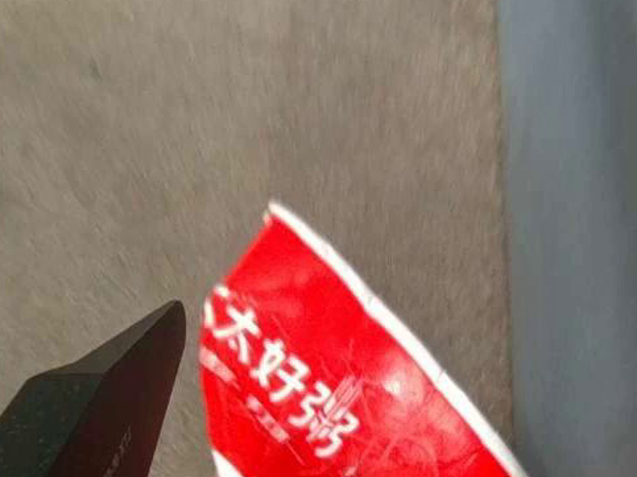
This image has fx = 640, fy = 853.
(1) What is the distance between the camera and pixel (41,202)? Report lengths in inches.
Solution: ~13.8in
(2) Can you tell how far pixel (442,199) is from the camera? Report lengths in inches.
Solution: ~14.9in
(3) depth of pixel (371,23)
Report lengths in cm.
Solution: ~42.8cm
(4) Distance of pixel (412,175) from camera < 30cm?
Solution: no
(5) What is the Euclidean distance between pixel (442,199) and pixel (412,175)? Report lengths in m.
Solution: ~0.021m
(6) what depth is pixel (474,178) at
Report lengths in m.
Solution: ~0.384m
